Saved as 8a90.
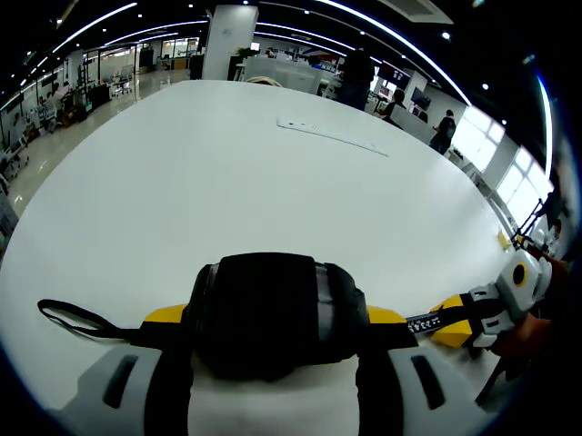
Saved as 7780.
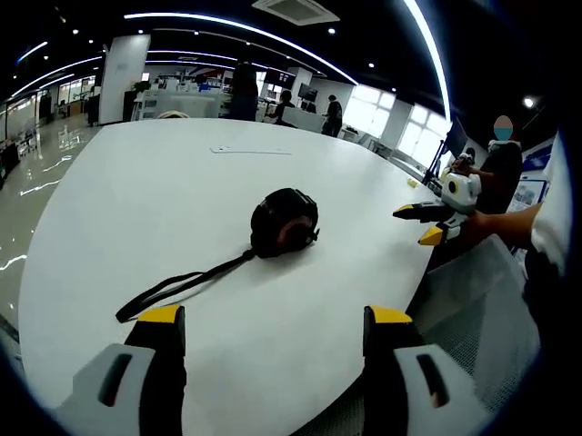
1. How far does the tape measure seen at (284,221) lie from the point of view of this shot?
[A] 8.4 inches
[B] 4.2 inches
A
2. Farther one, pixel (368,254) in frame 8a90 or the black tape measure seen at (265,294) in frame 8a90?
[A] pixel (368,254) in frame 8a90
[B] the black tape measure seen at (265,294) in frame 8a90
A
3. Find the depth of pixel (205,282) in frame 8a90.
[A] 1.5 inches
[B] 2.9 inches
B
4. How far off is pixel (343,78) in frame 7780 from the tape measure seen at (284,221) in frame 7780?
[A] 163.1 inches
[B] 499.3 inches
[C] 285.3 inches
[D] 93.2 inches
C
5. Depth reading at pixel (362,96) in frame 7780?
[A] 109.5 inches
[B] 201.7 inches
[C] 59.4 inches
B
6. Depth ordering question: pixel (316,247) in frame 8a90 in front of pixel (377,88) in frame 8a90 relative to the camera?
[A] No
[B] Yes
B
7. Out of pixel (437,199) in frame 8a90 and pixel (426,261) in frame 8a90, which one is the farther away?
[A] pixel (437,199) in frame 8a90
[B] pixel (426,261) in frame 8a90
A
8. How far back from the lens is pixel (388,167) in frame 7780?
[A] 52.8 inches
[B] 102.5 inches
A
